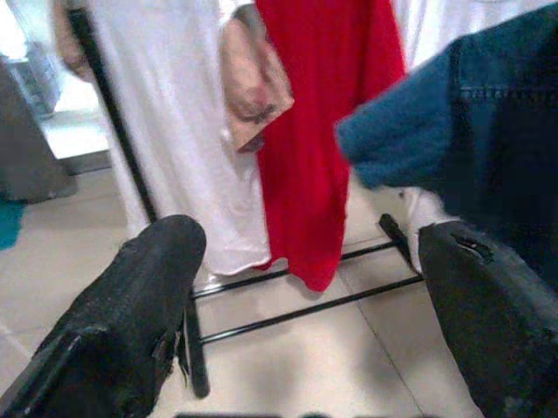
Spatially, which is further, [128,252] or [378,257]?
[378,257]

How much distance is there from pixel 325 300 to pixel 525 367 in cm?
83.7

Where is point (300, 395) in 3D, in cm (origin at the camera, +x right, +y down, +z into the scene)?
(3.7, 39.1, 73.8)

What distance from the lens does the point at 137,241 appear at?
0.271ft

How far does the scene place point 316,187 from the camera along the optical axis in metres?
0.654

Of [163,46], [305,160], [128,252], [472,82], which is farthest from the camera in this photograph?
[305,160]

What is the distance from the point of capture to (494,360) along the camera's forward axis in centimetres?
6.8

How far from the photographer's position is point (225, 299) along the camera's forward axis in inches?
34.70

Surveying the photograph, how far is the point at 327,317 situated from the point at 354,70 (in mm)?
571

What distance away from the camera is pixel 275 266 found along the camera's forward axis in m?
0.934

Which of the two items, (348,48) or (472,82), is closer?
(472,82)

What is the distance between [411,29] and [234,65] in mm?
394

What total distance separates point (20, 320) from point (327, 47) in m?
0.925

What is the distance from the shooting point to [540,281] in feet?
0.220

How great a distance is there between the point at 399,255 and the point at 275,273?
330 mm

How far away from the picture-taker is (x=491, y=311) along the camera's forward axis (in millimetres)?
70

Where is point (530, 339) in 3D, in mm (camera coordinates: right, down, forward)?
(42, 22, 60)

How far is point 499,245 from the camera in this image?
77 millimetres

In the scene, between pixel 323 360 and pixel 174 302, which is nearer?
pixel 174 302

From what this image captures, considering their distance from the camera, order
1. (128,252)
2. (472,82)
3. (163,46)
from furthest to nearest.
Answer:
(163,46) → (472,82) → (128,252)

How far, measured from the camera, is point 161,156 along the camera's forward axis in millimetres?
601

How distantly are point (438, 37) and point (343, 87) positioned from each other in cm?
26.5

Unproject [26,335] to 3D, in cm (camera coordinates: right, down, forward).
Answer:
(-60.0, 29.8, 82.8)
